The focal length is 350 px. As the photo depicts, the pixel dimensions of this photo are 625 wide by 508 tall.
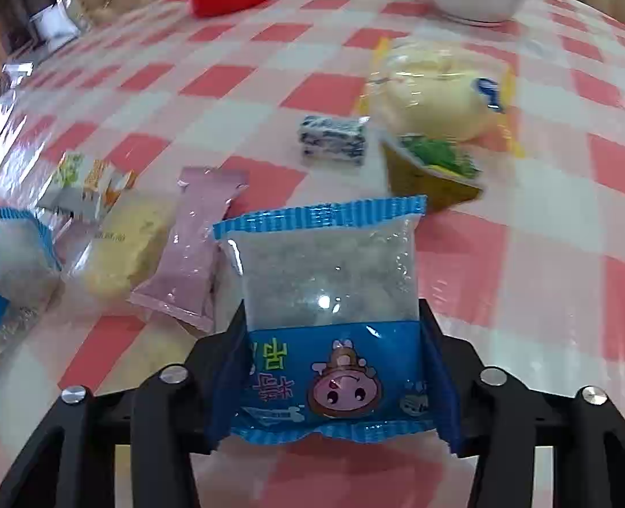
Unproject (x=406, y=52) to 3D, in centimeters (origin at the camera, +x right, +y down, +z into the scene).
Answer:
(5.5, -11.9, 17.9)

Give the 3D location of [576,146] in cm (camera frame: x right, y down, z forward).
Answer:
(17.4, -6.7, 17.8)

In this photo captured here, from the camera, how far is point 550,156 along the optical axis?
0.575ft

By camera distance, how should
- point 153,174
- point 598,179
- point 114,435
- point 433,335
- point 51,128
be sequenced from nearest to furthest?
point 114,435 < point 433,335 < point 598,179 < point 153,174 < point 51,128

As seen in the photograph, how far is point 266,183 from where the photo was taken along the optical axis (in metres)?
0.19

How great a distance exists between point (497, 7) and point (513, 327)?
13.31 inches

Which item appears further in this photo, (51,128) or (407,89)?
(51,128)

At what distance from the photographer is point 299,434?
9.6 centimetres

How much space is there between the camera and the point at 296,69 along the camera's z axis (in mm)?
269

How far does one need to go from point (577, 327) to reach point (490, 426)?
93 millimetres

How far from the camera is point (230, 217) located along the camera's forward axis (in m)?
0.18

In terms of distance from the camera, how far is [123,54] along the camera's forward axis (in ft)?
1.28

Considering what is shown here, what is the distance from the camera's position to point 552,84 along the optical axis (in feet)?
0.73

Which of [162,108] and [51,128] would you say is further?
[51,128]

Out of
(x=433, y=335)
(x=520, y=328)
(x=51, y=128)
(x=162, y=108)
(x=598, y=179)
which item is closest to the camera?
(x=433, y=335)

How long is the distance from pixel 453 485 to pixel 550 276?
0.326 ft

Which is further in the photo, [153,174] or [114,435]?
[153,174]

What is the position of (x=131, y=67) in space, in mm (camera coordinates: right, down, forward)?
(-227, -221, 348)

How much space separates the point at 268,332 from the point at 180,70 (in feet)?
1.05

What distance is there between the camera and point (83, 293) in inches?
6.45

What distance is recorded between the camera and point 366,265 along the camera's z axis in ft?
0.34

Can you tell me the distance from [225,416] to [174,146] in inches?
7.91

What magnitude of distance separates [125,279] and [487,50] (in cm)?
34.1
